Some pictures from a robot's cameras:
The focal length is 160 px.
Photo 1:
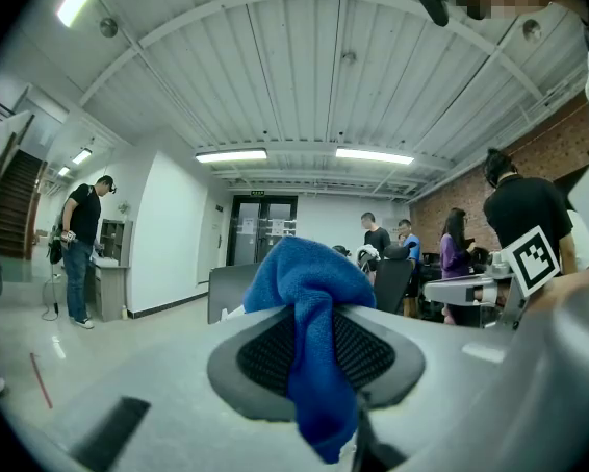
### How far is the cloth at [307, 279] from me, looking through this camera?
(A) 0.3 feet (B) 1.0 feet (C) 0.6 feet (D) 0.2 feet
(A) 0.3 feet

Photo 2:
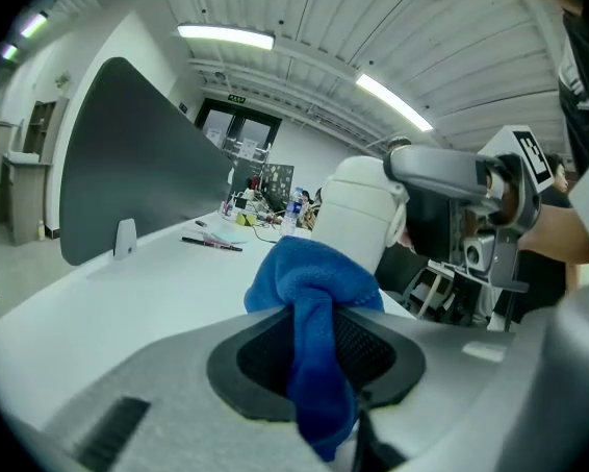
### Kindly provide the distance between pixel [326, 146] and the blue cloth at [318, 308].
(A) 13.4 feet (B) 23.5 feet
(A) 13.4 feet

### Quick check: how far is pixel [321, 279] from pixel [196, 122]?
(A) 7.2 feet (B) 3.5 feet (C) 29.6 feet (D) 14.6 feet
(D) 14.6 feet

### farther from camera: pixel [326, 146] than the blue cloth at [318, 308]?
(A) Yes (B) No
(A) Yes

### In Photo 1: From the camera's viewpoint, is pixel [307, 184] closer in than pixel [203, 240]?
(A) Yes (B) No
(B) No

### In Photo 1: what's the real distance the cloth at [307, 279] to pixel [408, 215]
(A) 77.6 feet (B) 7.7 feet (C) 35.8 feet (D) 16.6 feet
(D) 16.6 feet

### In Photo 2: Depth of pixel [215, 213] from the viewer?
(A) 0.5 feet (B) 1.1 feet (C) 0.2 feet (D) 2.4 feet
(D) 2.4 feet

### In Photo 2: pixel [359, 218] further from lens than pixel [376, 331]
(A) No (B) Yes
(B) Yes

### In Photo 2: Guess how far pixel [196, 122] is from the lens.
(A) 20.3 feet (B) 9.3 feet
(B) 9.3 feet

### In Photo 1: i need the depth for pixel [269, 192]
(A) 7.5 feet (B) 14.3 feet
(B) 14.3 feet

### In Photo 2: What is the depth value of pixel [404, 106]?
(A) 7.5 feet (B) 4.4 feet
(B) 4.4 feet

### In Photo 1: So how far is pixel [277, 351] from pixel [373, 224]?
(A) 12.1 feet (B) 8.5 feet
(B) 8.5 feet

